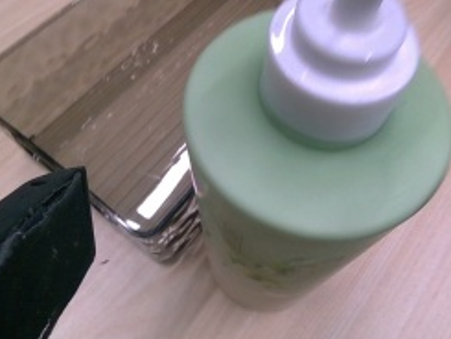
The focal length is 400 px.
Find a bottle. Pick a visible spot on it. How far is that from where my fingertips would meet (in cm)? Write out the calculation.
Where the fingertips would meet: at (284, 187), depth ≈ 11.4 cm
Bottle: at (319, 118), depth ≈ 9.3 cm
Forward = object depth − fingertip depth = 9.3 − 11.4 = -2.1 cm
Right of the fingertips ≈ 0.6 cm
Down from the fingertips ≈ -1.7 cm
Total distance = √(forward² + right² + down²) = √((-2.1)² + 0.6² + (-1.7)²) = 2.8 cm
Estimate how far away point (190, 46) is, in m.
0.356
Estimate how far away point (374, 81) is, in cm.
8.7
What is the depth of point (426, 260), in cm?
28.2
